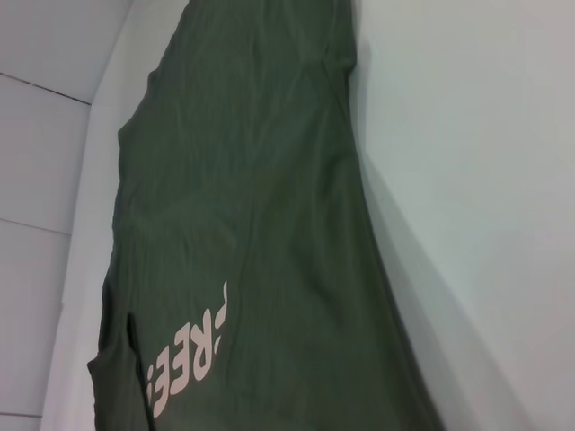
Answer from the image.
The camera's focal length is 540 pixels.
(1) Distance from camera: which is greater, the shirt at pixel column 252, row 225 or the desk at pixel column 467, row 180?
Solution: the shirt
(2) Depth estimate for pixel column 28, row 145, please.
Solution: 49.2 inches
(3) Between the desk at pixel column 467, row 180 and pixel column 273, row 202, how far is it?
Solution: 5.9 inches
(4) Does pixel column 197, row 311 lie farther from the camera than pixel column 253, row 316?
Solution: yes
